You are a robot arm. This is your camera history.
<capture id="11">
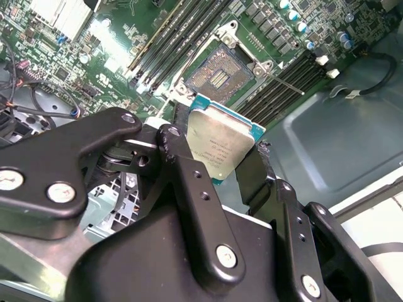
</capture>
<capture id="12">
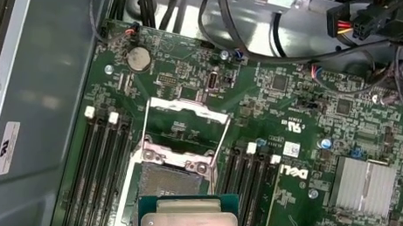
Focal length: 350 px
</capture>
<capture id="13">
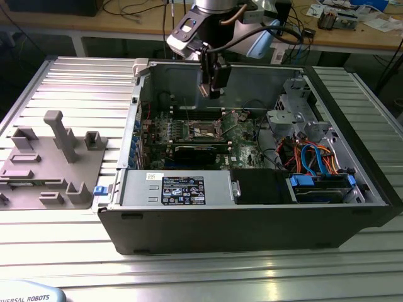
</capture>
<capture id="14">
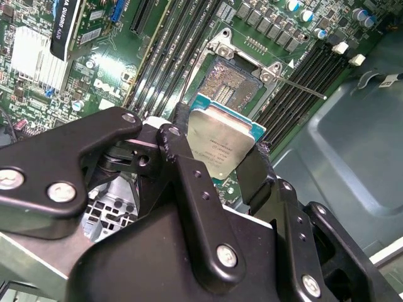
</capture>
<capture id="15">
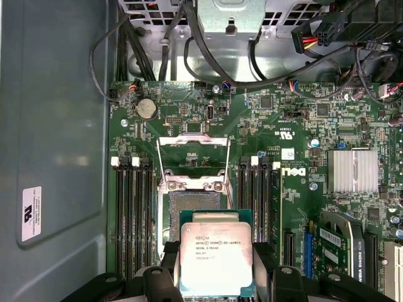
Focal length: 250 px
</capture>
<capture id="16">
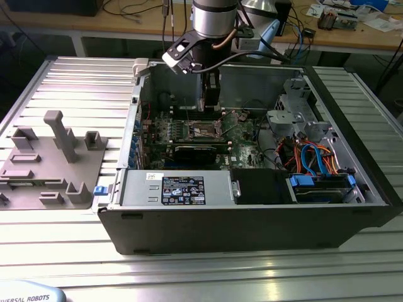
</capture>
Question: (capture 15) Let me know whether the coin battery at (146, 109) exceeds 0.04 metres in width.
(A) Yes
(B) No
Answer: (B) No

